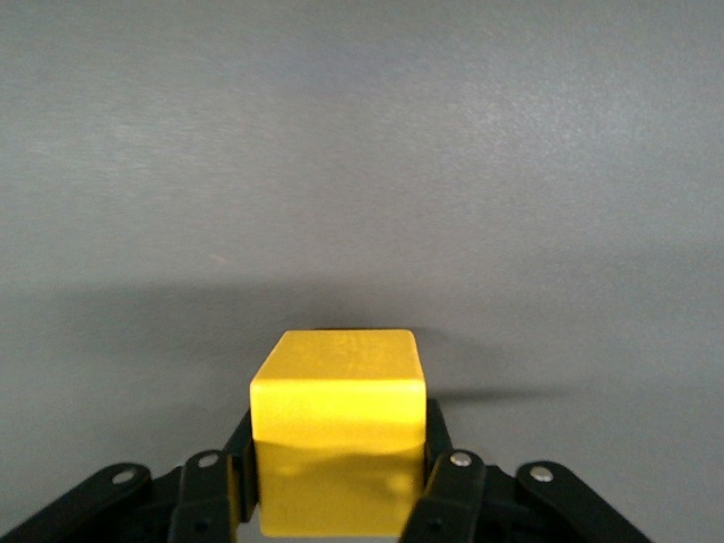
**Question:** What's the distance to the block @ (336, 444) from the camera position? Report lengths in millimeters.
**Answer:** 117 mm.

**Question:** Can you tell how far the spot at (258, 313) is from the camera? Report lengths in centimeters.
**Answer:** 18.2 cm.

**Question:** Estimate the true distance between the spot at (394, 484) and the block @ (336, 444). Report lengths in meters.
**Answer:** 0.019 m.

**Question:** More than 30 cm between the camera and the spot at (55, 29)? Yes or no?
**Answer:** No.

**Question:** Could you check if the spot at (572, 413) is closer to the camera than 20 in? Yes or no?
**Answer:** Yes.

